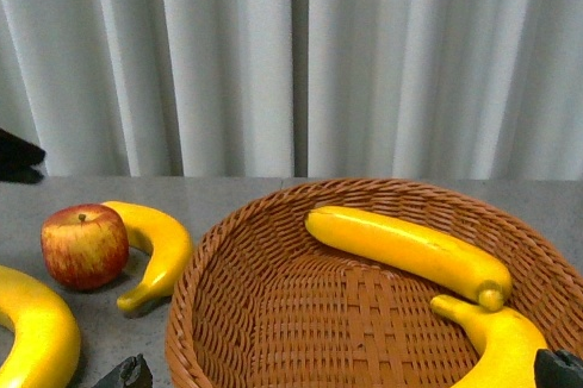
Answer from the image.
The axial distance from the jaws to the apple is 0.259 metres.
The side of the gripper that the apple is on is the left.
